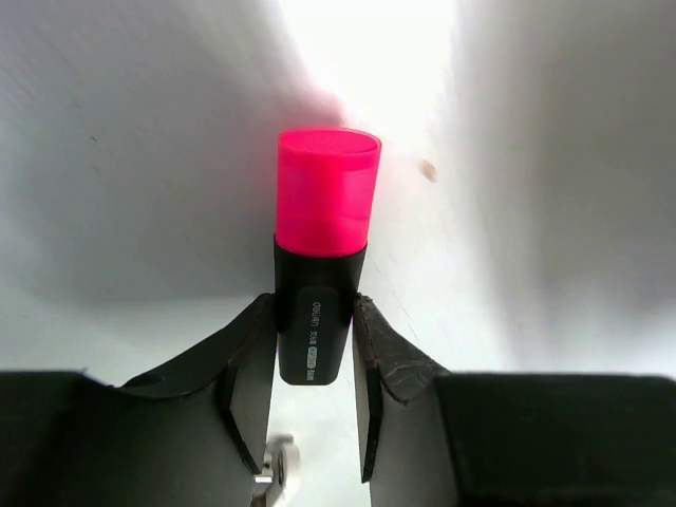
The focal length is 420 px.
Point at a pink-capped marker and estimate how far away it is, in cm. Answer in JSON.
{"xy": [327, 166], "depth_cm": 10.1}
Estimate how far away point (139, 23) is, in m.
0.097
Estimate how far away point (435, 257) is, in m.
0.164
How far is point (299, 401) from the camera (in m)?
0.213
